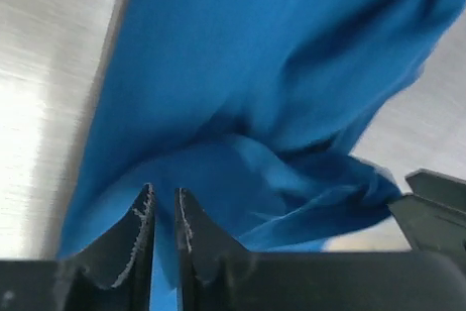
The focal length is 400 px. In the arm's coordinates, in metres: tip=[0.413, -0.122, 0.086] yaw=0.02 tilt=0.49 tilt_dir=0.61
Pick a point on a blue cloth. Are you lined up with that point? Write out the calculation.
Blue cloth: at (280, 13)
Going straight down, the gripper lands at: (116, 111)
Error right in the picture ≈ 0.085 m
Error up in the picture ≈ 0.040 m
Picture right, in the arm's axes = (cos(yaw), sin(yaw)) = (cos(0.02), sin(0.02)) = (1.000, 0.020)
Picture up, in the arm's axes = (-sin(yaw), cos(yaw)) = (-0.020, 1.000)
Move = error right · picture right + error up · picture up = 0.085 · (1.000, 0.020) + 0.040 · (-0.020, 1.000) = (0.084, 0.042) m
Goal = tip + move = (0.413, -0.122) + (0.084, 0.042) = (0.497, -0.080) m
Length of the move = √(0.084² + 0.042²) = 0.094 m
Lined up (within 0.02 m)? 0.094 ≥ 0.02, so no
